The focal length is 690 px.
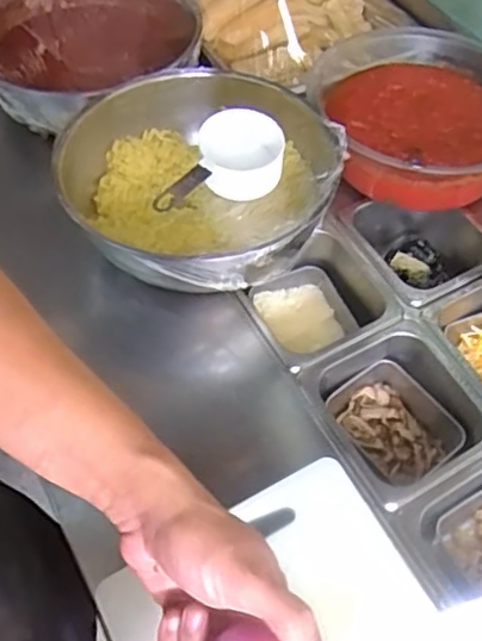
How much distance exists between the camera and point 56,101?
857 mm

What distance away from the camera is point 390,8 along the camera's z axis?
1028mm

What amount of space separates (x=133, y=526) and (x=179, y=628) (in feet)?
0.206

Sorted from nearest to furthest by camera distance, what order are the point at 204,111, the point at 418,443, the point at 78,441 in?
1. the point at 78,441
2. the point at 418,443
3. the point at 204,111

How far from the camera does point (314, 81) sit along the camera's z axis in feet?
3.062

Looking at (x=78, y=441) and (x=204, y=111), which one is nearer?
(x=78, y=441)

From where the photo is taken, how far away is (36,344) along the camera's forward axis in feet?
1.405

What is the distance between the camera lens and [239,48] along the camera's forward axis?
0.976 metres

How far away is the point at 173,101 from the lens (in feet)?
2.774

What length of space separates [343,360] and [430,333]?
107 mm

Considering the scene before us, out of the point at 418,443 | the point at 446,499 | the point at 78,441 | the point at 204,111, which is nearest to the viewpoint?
the point at 78,441

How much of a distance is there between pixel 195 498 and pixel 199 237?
0.438 metres

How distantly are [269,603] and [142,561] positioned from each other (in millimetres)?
88

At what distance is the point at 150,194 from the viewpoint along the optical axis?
873mm

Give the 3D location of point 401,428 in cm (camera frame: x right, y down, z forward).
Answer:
(18.3, 12.3, 77.2)

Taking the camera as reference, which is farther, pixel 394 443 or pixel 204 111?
pixel 204 111

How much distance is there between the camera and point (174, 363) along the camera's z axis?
772mm

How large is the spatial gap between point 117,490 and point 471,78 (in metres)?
0.806

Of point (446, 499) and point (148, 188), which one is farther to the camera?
point (148, 188)

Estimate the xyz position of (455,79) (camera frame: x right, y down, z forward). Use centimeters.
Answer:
(31.0, -35.1, 95.8)

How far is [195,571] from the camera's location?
1.246 feet

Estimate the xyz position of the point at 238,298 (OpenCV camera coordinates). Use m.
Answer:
(-0.002, -0.026, 0.804)

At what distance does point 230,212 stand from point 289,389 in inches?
8.25
